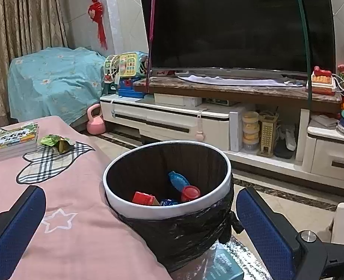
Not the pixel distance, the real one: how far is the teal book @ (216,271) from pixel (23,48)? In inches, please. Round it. About 107 inches apart.
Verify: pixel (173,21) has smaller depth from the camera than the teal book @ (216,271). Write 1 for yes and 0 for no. 0
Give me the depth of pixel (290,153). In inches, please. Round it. 42 inches, roughly.
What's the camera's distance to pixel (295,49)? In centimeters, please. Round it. Somewhere near 94 centimeters.
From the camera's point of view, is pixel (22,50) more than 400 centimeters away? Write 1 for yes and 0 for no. 0
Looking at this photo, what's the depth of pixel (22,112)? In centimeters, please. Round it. 184 centimeters.
